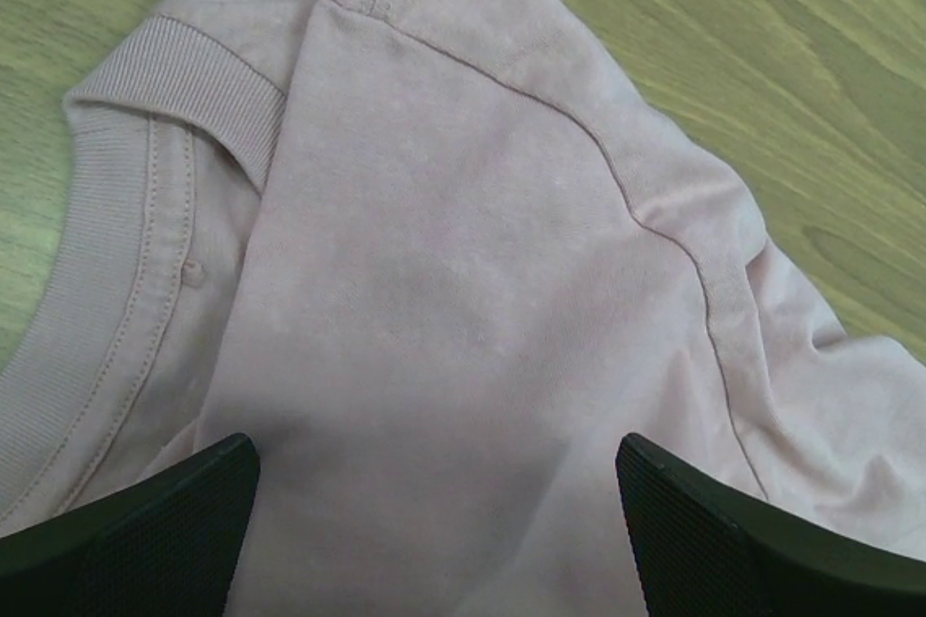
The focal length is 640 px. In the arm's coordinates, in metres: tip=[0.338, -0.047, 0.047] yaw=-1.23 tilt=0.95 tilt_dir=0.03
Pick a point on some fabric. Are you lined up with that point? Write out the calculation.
Fabric: pixel (388, 235)
Spot straight below the gripper: (404, 441)
Error right in the image ≈ -0.005 m
Error up in the image ≈ 0.054 m
Image right, in the arm's axes = (cos(yaw), sin(yaw)) = (cos(-1.23), sin(-1.23)) = (0.334, -0.942)
Image up, in the arm's axes = (-sin(yaw), cos(yaw)) = (0.942, 0.334)
Move = error right × image right + error up × image up = -0.005 × (0.334, -0.942) + 0.054 × (0.942, 0.334) = (0.049, 0.023) m
Goal = tip + move = (0.338, -0.047) + (0.049, 0.023) = (0.387, -0.024) m
Length of the move = √(0.049² + 0.023²) = 0.054 m
Lined up (within 0.02 m)? 0.054 ≥ 0.02, so no
